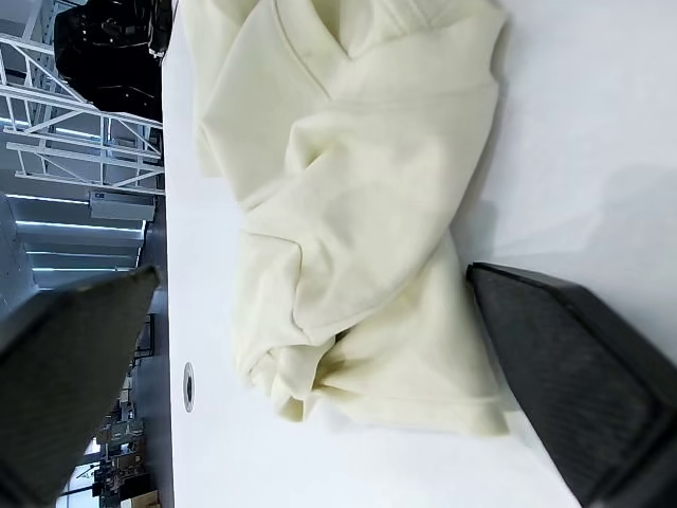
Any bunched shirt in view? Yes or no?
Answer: yes
